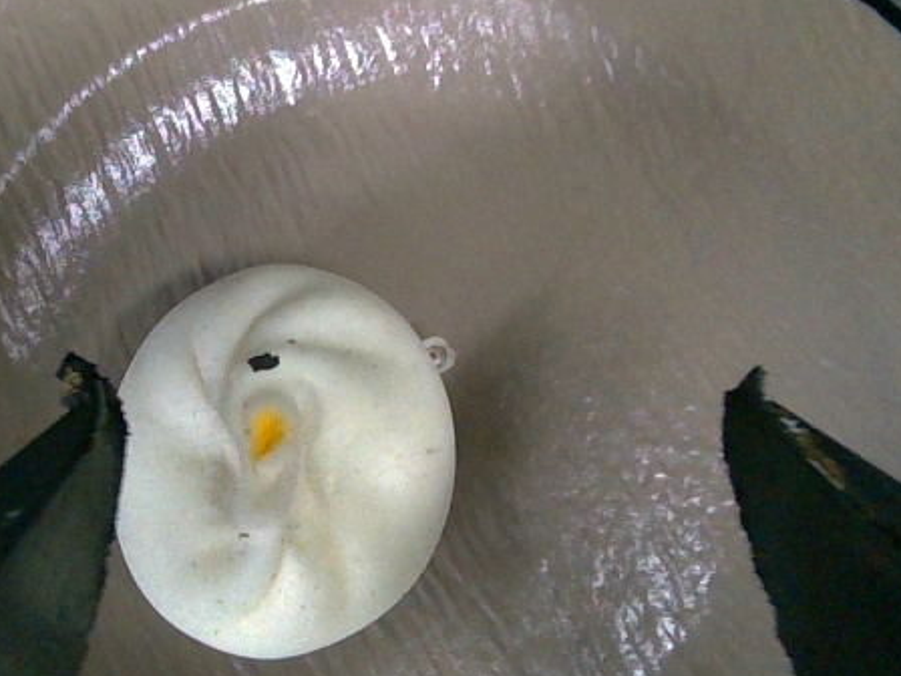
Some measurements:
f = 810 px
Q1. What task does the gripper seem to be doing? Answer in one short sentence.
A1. It seems to be picking up or putting down the round white object.

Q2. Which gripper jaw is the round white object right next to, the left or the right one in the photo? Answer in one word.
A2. Left

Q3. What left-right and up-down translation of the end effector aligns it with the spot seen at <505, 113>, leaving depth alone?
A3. Right: 0.023 meters, up: 0.012 meters.

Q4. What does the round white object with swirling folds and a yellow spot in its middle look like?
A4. A toy steamed bun

